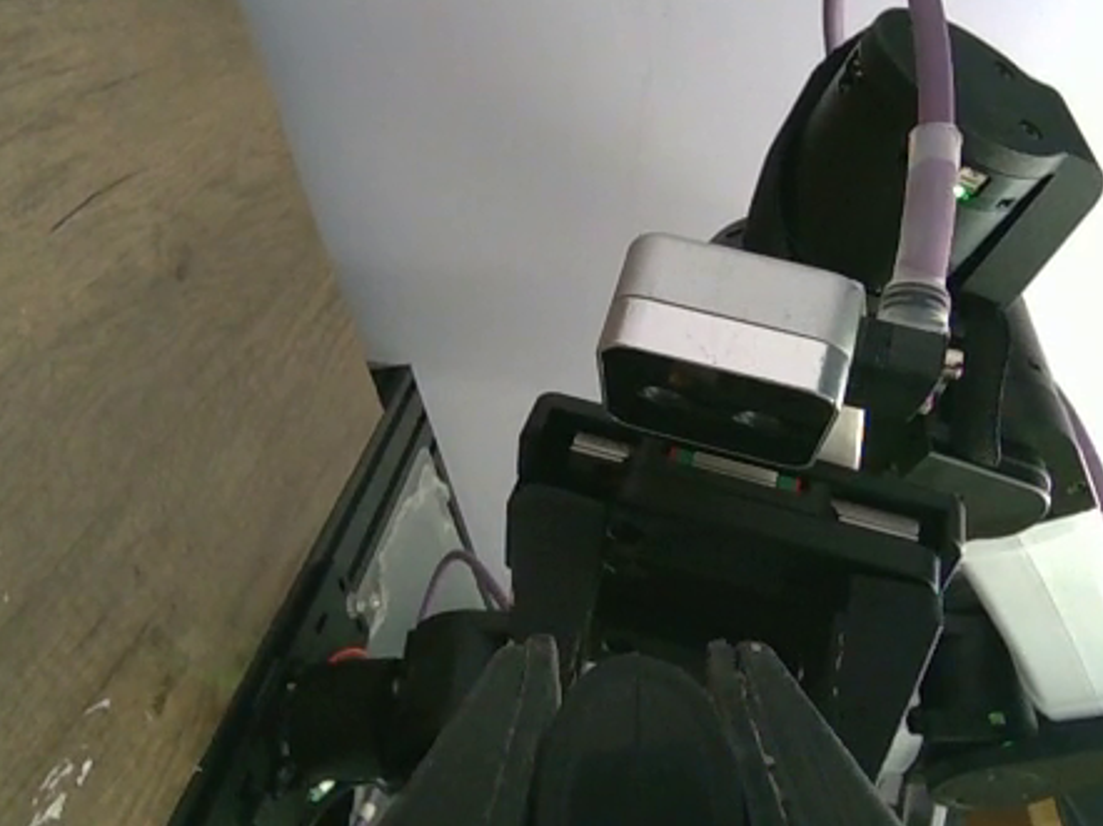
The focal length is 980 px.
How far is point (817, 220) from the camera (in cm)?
25.0
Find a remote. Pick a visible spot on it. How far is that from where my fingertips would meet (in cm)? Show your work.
Where the fingertips would meet: at (632, 701), depth ≈ 9.5 cm
Remote: at (635, 814), depth ≈ 6.3 cm
Ahead = object depth - fingertip depth = 6.3 - 9.5 = -3.2 cm
Right of the fingertips ≈ 0.0 cm
Down from the fingertips ≈ -0.4 cm
Total distance = √(ahead² + right² + down²) = √((-3.2)² + 0.0² + (-0.4)²) = 3.2 cm
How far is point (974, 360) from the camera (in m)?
0.278
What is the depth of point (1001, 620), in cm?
38.9
